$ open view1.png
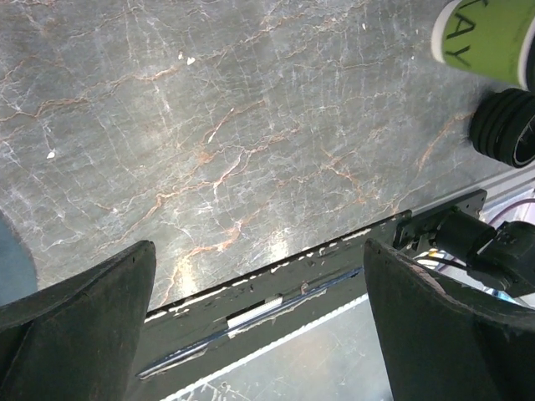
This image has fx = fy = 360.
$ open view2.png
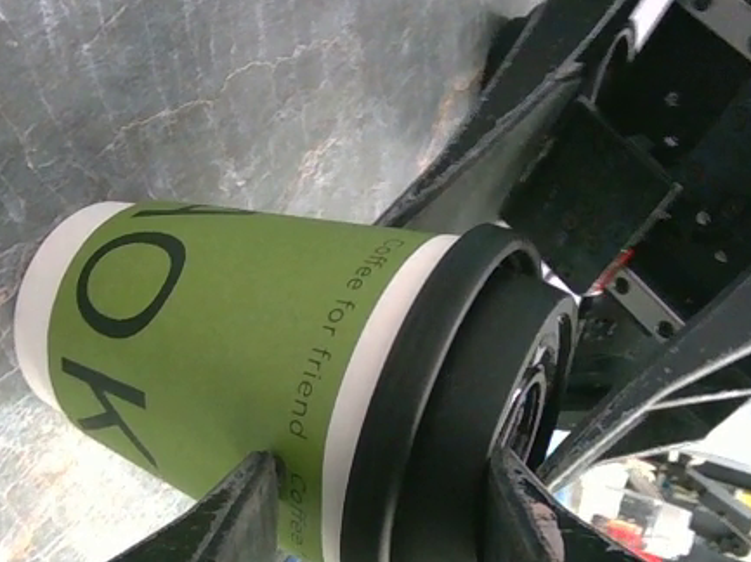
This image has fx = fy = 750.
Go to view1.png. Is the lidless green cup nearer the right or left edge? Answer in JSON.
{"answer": "right"}
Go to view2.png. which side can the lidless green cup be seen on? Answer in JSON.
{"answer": "left"}
